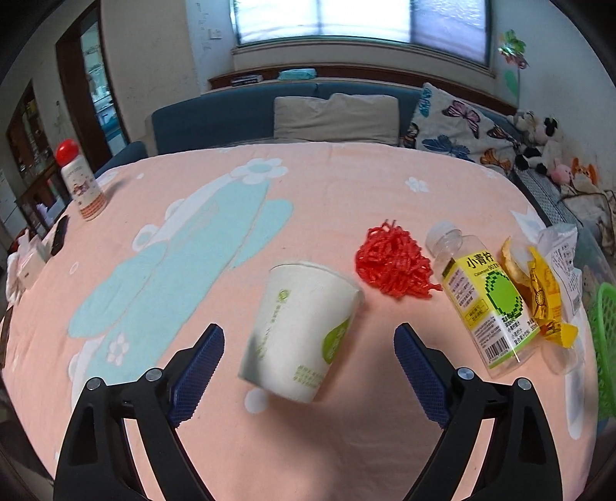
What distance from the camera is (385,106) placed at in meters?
0.852

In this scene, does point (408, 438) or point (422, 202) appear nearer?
point (408, 438)

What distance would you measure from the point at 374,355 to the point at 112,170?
32.91 inches

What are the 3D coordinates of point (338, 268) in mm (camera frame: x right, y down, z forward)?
(31, 6, 232)

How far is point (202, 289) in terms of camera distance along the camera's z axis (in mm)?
228

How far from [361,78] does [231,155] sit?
1.104 meters

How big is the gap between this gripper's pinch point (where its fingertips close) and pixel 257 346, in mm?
34

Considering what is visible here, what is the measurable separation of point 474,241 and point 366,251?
116 millimetres

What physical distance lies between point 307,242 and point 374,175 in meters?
0.178

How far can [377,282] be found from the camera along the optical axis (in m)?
0.199

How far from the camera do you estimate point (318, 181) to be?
0.339 metres

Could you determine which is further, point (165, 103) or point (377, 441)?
point (165, 103)

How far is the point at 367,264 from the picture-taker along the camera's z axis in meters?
0.198

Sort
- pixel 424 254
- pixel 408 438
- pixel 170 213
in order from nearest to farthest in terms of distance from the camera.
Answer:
pixel 408 438 < pixel 424 254 < pixel 170 213

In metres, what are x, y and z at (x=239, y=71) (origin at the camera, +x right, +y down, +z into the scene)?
(-0.471, -1.327, 1.200)

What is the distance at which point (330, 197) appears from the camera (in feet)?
1.020

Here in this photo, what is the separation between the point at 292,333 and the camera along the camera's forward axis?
5.25 inches

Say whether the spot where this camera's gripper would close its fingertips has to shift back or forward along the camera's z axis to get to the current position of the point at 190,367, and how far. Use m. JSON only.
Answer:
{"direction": "back", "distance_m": 0.056}

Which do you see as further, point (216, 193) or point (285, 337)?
point (216, 193)

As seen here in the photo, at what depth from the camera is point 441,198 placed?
1.002ft

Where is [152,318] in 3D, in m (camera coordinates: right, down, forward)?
(-0.164, 0.059, 0.207)

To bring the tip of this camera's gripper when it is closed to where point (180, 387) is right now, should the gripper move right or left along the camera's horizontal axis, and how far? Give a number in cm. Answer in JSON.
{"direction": "left", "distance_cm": 4.3}

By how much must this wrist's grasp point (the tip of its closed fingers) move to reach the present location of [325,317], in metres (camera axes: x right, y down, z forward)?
(0.011, -0.001, 0.009)

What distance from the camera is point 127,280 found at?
0.240 meters

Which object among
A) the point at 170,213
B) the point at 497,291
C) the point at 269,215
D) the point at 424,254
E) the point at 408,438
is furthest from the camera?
the point at 170,213

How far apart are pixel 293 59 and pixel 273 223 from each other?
1.759 meters

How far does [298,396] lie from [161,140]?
1624 mm
